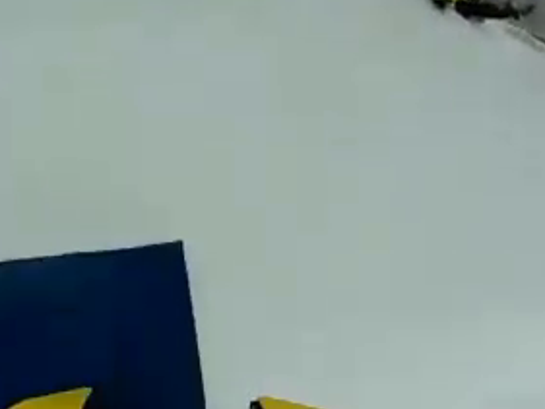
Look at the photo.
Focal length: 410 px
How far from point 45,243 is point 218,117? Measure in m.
0.129 m

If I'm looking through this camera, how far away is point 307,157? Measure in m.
0.236 m

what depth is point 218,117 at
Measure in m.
0.240 m

